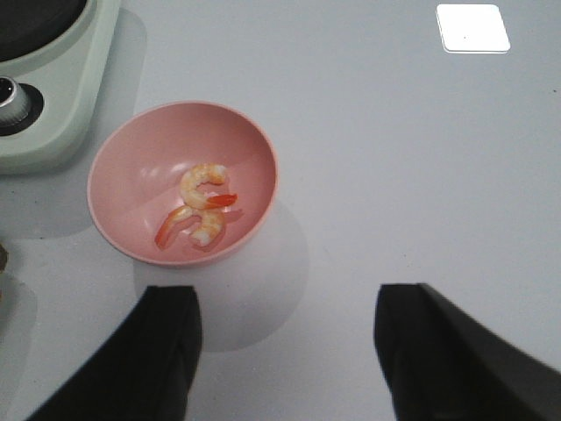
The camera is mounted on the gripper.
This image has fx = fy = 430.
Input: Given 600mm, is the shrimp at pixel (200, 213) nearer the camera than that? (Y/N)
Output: Y
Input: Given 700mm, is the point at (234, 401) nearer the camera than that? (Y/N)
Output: Y
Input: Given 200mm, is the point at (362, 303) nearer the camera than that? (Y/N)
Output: N
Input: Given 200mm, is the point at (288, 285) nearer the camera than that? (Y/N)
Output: N
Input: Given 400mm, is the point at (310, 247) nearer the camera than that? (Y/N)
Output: Y
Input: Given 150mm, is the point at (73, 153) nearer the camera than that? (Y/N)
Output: N
